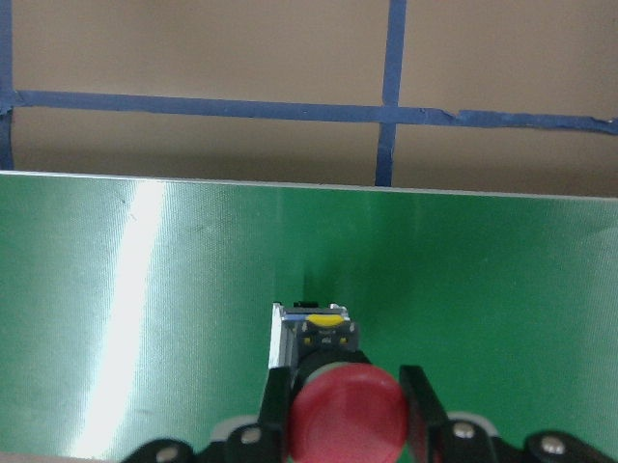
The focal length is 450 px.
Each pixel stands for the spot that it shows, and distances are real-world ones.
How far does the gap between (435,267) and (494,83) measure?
0.416 ft

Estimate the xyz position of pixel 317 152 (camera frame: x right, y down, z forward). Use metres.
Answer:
(0.004, -0.049, 0.279)

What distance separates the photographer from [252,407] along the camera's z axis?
0.232 m

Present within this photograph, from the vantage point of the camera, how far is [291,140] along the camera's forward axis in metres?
0.279

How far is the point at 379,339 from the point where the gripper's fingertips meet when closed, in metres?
0.068

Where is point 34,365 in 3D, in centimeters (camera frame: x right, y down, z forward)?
(-14.6, 7.1, 23.7)

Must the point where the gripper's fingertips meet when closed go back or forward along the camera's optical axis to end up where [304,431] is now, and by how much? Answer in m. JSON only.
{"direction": "back", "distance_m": 0.026}

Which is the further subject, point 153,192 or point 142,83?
point 142,83

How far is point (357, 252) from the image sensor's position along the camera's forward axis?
21.8 cm

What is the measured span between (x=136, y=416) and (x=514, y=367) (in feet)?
0.640

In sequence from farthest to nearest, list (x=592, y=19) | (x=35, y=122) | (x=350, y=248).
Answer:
(x=35, y=122) → (x=592, y=19) → (x=350, y=248)

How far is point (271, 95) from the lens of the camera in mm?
276

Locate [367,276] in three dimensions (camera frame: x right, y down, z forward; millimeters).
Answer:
(28, 22, 220)

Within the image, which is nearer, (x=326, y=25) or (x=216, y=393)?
(x=216, y=393)

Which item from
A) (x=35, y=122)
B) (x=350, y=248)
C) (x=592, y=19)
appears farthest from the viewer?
(x=35, y=122)

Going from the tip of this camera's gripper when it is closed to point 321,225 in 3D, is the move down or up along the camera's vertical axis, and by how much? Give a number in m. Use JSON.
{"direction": "up", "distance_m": 0.061}

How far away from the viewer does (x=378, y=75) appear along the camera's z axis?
0.270 m

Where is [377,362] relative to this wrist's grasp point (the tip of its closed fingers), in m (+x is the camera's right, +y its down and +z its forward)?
(0.021, 0.008, 0.066)

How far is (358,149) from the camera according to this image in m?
0.277

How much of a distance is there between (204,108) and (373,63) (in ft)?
0.351

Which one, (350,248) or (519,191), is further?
(519,191)

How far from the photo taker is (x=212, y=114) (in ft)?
0.916

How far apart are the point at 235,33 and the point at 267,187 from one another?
11.6cm

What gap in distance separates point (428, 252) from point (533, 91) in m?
0.131

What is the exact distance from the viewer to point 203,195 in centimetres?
21.8

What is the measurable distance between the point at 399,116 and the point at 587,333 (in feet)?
0.508

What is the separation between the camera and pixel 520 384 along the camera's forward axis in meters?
0.223
